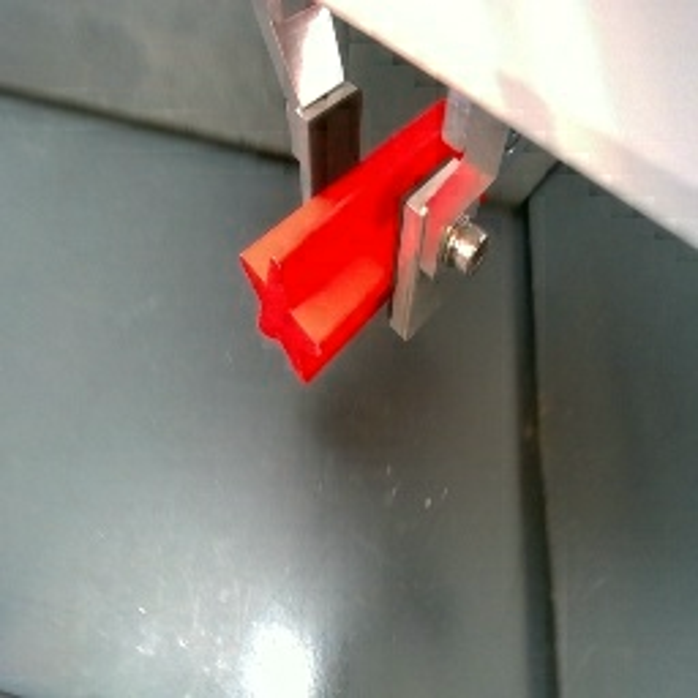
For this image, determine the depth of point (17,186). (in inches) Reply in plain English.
The range from the camera to point (17,186) is 8.9 inches.
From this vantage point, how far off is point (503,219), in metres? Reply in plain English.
Seen from the camera, point (503,219) lies at a depth of 0.231 metres.
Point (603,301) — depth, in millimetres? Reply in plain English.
Relative to the camera, point (603,301) sits at a depth of 170 millimetres.
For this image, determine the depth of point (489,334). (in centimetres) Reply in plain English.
In camera coordinates, point (489,334) has a depth of 19.7 centimetres.
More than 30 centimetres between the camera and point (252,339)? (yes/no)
no
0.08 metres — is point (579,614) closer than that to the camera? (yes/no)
no
